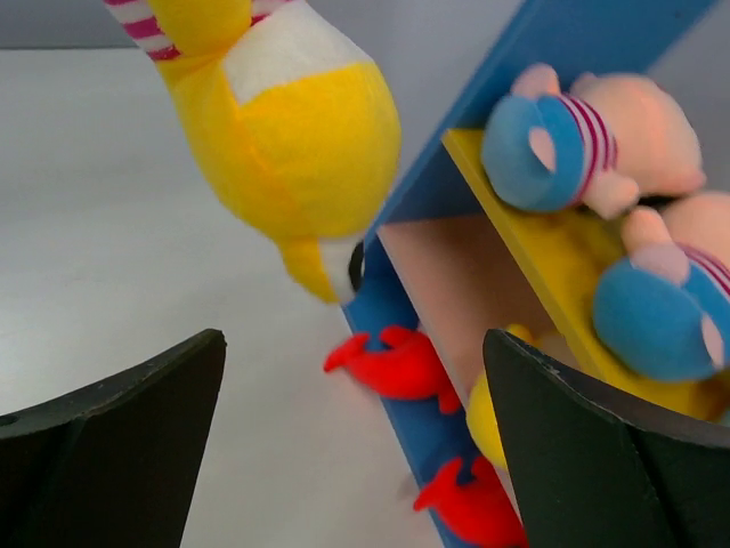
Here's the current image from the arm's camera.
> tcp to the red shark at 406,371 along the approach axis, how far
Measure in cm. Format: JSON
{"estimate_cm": 15.3}
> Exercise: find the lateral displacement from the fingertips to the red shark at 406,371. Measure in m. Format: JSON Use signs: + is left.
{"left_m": -0.049}
